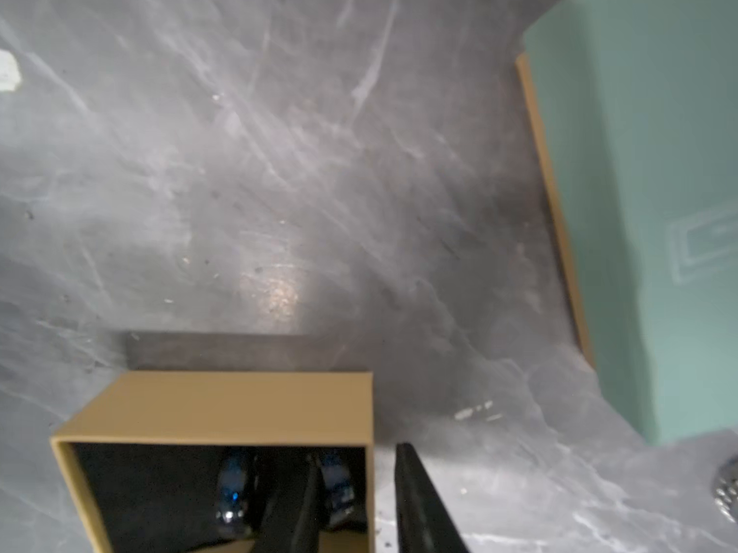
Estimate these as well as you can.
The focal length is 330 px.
Of point (226, 88) and point (548, 344), which sits deeper in the scene?
Point (548, 344).

distance from camera to point (337, 479)? Roughly is fine.
3 inches.

Which is farther from the spot the photo was taken from, point (101, 341) or point (20, 83)?
Point (101, 341).

How far from the camera would you say point (536, 325) is? Roughly is fine.
4 inches.

How far into the scene is point (298, 102), counting from the camera? Roughly is fine.
3 inches.

